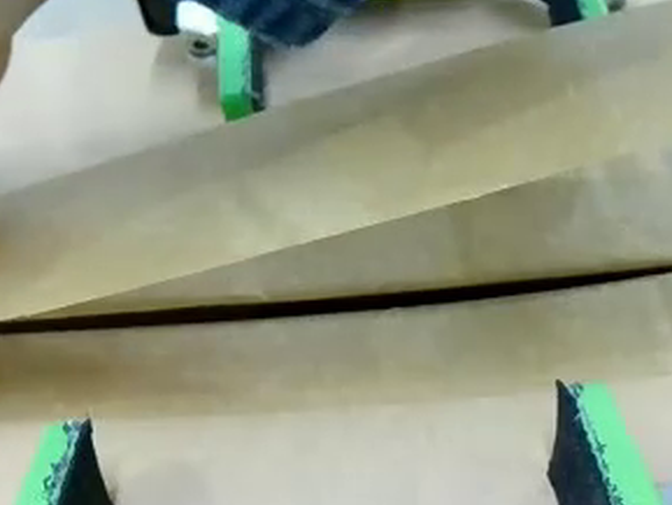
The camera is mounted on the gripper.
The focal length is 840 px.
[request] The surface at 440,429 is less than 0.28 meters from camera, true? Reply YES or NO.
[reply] YES
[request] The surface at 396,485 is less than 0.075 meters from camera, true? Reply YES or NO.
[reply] NO
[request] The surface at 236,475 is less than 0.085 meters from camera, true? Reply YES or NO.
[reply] NO
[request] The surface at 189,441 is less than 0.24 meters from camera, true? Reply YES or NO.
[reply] YES
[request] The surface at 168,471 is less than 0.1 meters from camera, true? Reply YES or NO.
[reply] NO
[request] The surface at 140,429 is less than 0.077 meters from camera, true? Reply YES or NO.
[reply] NO
